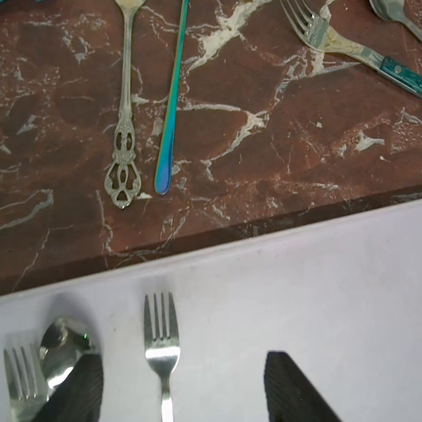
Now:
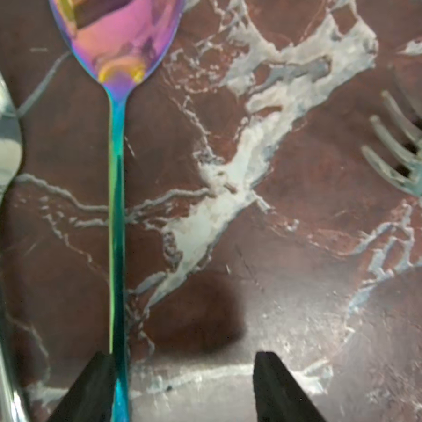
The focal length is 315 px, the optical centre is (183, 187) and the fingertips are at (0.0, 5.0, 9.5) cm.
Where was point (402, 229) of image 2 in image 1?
[302, 59]
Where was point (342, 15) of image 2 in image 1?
out of view
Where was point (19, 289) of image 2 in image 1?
[134, 51]
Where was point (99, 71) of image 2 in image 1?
out of view
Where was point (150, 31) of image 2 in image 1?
out of view
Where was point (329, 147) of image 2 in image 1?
[271, 19]
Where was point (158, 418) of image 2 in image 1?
[188, 122]
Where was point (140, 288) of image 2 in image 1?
[186, 61]
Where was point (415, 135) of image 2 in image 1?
[307, 18]
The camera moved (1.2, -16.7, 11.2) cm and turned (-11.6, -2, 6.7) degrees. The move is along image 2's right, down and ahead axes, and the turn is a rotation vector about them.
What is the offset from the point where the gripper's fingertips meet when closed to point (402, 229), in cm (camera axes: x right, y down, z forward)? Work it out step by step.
Match in image 1: (302, 59)
Lens distortion: small, but non-square pixels can throw off triangulation
Estimated depth ~ 11.0 cm
Right of the camera = (x - centre x) * depth / focal length = (402 - 183) * 11.0 / 315 = 7.6 cm
Down from the camera = (y - centre y) * depth / focal length = (229 - 187) * 11.0 / 315 = 1.5 cm
From the fingertips = (right, down, depth) - fingertips = (7.6, 1.5, 11.0) - (0.0, 5.0, 9.5) = (7.6, -3.5, 1.5) cm
If I closed now, would that point be between the fingertips? no
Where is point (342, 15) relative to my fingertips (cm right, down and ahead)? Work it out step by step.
Match in image 1: out of view, so can't triangulate
Estimated depth ~ 10.2 cm
Right of the camera ~ 5.2 cm
Down from the camera ~ -5.2 cm
From the fingertips = (right, down, depth) - fingertips = (5.2, -5.2, 10.2) - (0.0, 5.0, 9.5) = (5.2, -10.2, 0.7) cm
If I closed now, would that point be between the fingertips? no
